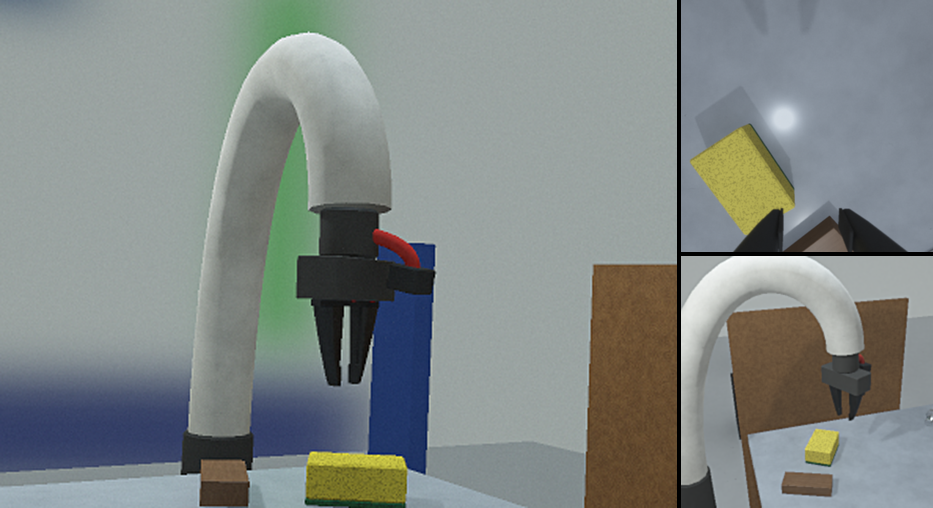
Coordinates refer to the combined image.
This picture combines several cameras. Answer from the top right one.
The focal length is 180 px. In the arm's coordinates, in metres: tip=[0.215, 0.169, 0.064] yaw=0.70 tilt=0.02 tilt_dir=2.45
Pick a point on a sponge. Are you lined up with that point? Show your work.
Sponge: at (744, 177)
Spot straight below the gripper: (800, 155)
Offset right in the picture ≈ -0.056 m
Offset up in the picture ≈ -0.010 m
Picture right, in the arm's axes = (cos(yaw), sin(yaw)) = (cos(0.70), sin(0.70)) = (0.765, 0.644)
Picture up, in the arm's axes = (-sin(yaw), cos(yaw)) = (-0.644, 0.765)
Move = offset right * picture right + offset up * picture up = -0.056 * (0.765, 0.644) + (-0.010) * (-0.644, 0.765) = (-0.036, -0.044) m
Goal = tip + move = (0.215, 0.169) + (-0.036, -0.044) = (0.179, 0.125) m
Length of the move = sqrt((-0.036)^2 + (-0.044)^2) = 0.057 m
Lined up (within 0.02 m)? 0.057 >= 0.02, so no
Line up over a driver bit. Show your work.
Driver bit: at (932, 251)
Spot straight below the gripper: (800, 155)
Offset right in the picture ≈ 0.168 m
Offset up in the picture ≈ -0.125 m
Picture right, in the arm's axes = (cos(yaw), sin(yaw)) = (cos(0.70), sin(0.70)) = (0.765, 0.644)
Picture up, in the arm's axes = (-sin(yaw), cos(yaw)) = (-0.644, 0.765)
Move = offset right * picture right + offset up * picture up = 0.168 * (0.765, 0.644) + (-0.125) * (-0.644, 0.765) = (0.209, 0.013) m
Goal = tip + move = (0.215, 0.169) + (0.209, 0.013) = (0.424, 0.182) m
Length of the move = sqrt(0.209^2 + 0.013^2) = 0.209 m
Lined up to begin with (within 0.02 m)? 0.209 >= 0.02, so no
